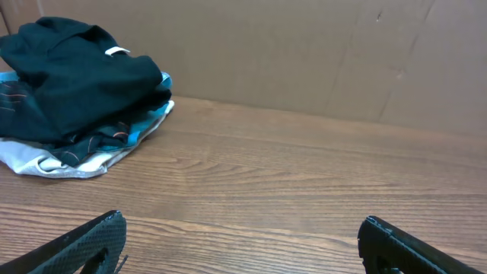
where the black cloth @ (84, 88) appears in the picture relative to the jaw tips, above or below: above
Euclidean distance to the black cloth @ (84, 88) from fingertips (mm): 307
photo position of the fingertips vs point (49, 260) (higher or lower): higher
